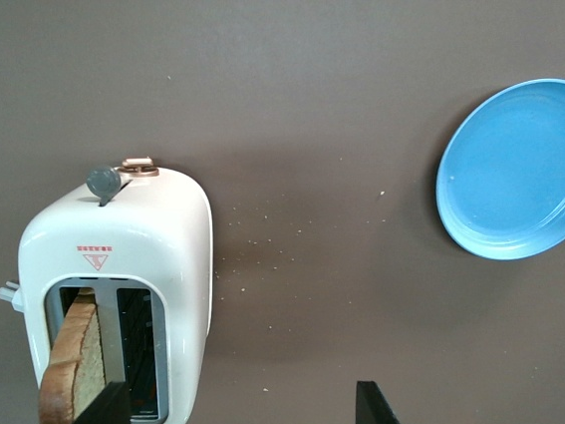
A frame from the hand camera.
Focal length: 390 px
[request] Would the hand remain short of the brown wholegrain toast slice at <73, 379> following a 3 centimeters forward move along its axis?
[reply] Yes.
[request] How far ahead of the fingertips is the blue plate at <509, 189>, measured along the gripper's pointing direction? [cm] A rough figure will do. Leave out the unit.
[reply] 29
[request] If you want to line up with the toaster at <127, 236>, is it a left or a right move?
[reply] left
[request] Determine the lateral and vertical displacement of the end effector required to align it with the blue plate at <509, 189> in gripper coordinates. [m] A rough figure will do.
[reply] right by 0.29, up by 0.10
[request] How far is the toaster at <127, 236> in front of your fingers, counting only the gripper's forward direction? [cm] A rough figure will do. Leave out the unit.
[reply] 11
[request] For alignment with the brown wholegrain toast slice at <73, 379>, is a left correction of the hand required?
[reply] Yes.
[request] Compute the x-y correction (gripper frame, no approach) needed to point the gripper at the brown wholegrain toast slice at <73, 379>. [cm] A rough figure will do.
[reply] left by 11, down by 3
